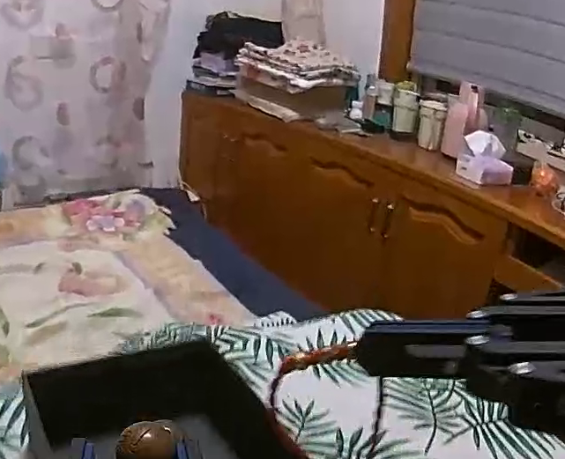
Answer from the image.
Q: distance between the spot at (144,447) and the spot at (290,39) in feet?

roughly 7.3 ft

does the spot at (177,217) sit closer to the lens than the spot at (290,39) does

yes

quick q: the spot at (26,152) under 10 ft from the cam?

yes

Give an estimate of the distance between the spot at (171,62) and the spot at (177,217). (in feet)

roughly 3.4 ft

Tell me if the spot at (144,447) is farther away than the spot at (171,62).

no

